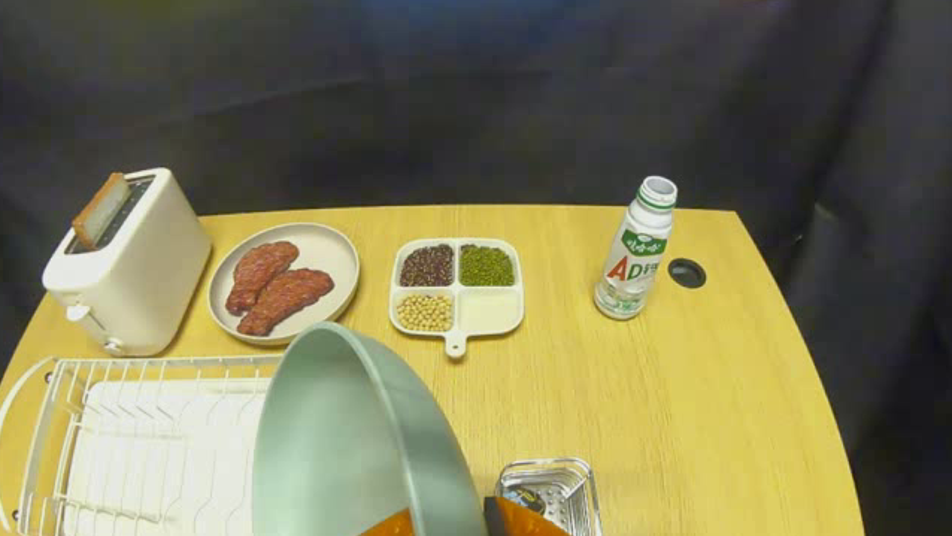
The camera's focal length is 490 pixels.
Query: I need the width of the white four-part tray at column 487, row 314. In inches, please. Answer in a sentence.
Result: The width across the white four-part tray at column 487, row 314 works out to 6.2 in.
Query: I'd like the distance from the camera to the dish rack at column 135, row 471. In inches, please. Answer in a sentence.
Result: The camera is separated from the dish rack at column 135, row 471 by 15.9 in.
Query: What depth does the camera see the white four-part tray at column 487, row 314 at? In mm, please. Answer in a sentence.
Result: Relative to the camera, the white four-part tray at column 487, row 314 sits at a depth of 560 mm.
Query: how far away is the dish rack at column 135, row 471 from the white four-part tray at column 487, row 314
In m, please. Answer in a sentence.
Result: In the real scene, the white four-part tray at column 487, row 314 and the dish rack at column 135, row 471 are separated by 0.449 m, point to point.
